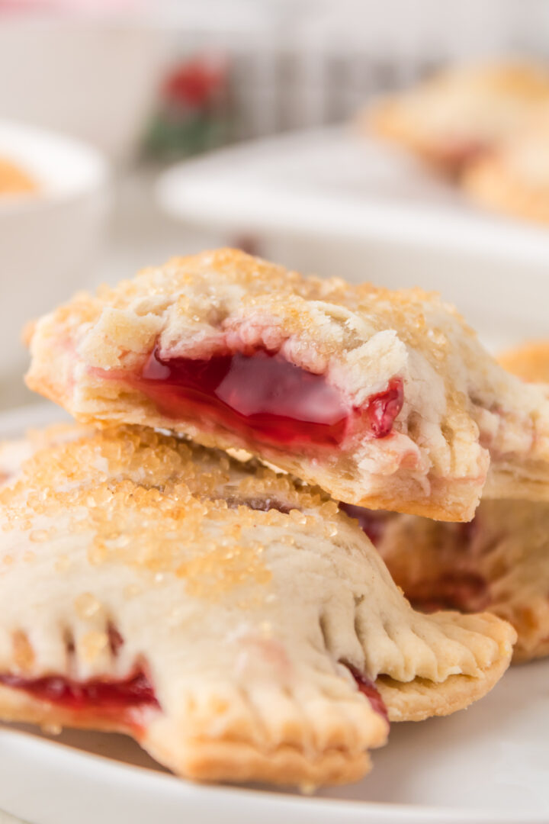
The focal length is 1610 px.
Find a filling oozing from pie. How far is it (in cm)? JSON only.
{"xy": [263, 398], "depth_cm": 25.5}
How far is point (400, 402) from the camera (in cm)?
24.8
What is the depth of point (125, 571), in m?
0.23
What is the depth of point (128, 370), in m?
0.25
